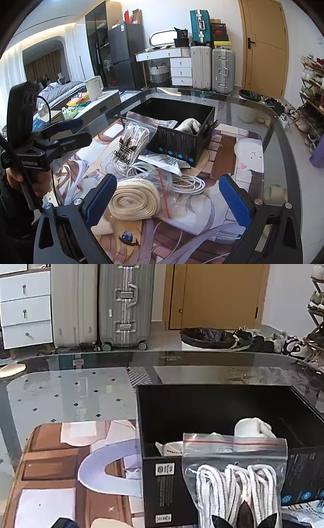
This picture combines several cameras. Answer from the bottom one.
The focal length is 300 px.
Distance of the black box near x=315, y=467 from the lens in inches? 8.6
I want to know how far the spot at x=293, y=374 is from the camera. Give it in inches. 24.1
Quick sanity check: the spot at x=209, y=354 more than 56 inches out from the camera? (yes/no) no
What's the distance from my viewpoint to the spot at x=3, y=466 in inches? 11.3
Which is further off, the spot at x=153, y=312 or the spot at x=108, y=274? spot at x=153, y=312
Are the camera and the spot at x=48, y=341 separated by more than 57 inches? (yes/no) yes
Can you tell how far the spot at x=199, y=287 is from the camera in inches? 94.5
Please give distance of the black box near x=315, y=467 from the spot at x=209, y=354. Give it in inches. 18.0
